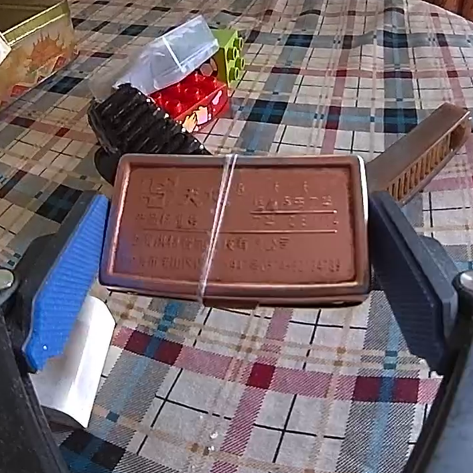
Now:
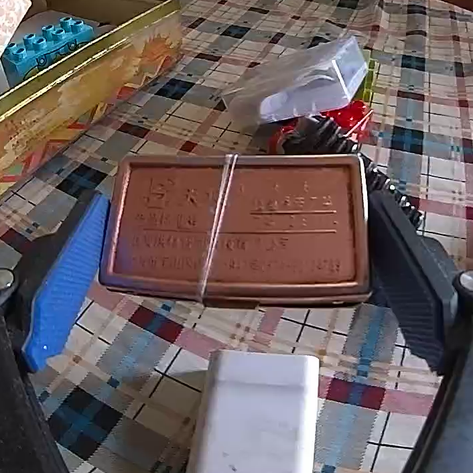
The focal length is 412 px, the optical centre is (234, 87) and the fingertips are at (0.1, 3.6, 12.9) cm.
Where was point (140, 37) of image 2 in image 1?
[28, 39]
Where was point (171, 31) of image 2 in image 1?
[60, 33]
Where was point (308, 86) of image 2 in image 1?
[147, 65]
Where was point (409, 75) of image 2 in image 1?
[291, 52]
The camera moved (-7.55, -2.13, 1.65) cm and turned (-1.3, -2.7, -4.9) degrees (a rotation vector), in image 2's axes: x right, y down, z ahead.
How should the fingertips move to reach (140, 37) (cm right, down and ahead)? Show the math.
Match in image 1: (28, 39)
Lens distortion: too large to triangulate
Estimated depth ≈ 27.5 cm
Right of the camera = (x − centre x) × depth / focal length = (140 − 234) × 27.5 / 412 = -6.3 cm
Down from the camera = (y − centre y) × depth / focal length = (37 − 87) × 27.5 / 412 = -3.3 cm
Offset = (right, down, depth) − fingertips = (-6.3, -3.3, 27.5) − (0.1, 3.6, 12.9) = (-6.4, -6.9, 14.6) cm
Between the fingers? no
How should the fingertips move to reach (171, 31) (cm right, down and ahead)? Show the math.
Match in image 1: (60, 33)
Lens distortion: too large to triangulate
Estimated depth ≈ 30.5 cm
Right of the camera = (x − centre x) × depth / focal length = (171 − 234) × 30.5 / 412 = -4.7 cm
Down from the camera = (y − centre y) × depth / focal length = (31 − 87) × 30.5 / 412 = -4.1 cm
Offset = (right, down, depth) − fingertips = (-4.7, -4.1, 30.5) − (0.1, 3.6, 12.9) = (-4.8, -7.7, 17.6) cm
Between the fingers? no
